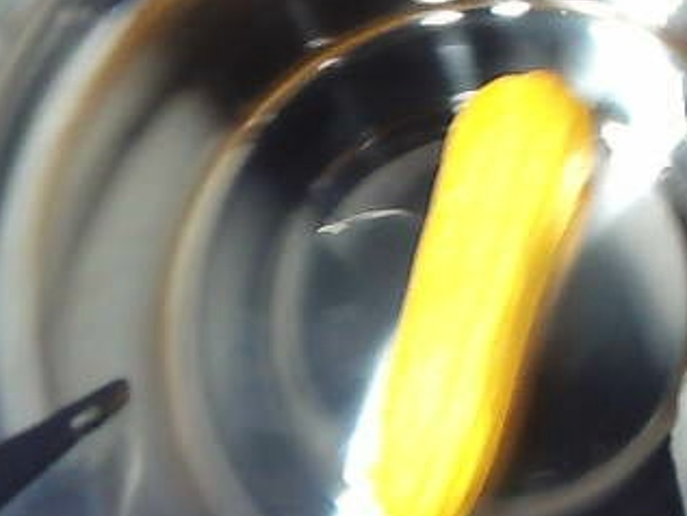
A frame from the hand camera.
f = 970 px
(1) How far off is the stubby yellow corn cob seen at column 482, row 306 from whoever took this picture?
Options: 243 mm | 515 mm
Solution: 243 mm
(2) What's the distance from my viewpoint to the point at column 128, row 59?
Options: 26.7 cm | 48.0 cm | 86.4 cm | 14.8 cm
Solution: 26.7 cm
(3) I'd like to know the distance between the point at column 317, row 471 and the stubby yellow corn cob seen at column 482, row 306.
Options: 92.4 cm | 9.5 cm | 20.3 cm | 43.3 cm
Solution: 9.5 cm
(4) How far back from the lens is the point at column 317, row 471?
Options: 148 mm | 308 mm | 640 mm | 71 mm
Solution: 308 mm
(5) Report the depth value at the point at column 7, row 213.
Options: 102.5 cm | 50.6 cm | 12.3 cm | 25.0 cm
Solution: 25.0 cm
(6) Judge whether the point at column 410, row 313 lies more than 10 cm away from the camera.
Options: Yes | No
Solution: Yes
